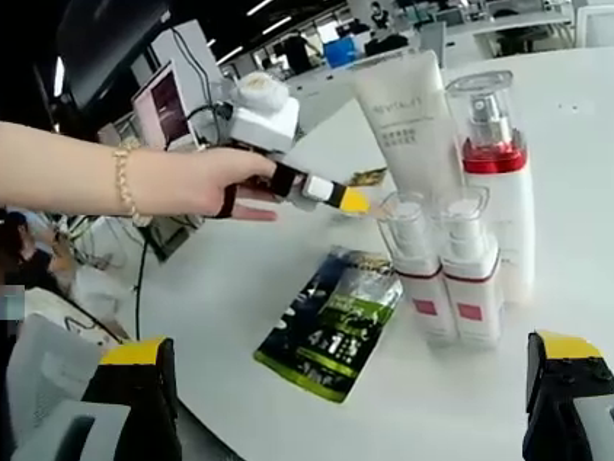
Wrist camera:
Q1. What's the camera's distance to pixel <333, 255>, in cm?
A1. 35.4 cm

Q2. Depth comparison between pixel <603, 160> and the standing white tube: which is farther? Don't guess: give "null" if it isn't shown.
A2. pixel <603, 160>

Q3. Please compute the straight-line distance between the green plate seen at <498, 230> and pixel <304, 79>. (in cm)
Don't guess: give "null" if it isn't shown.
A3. null

Q4. Which of these two is further from the camera: pixel <93, 243>, the green sachet? Don't guess: give "null" if it isn't shown.
A4. pixel <93, 243>

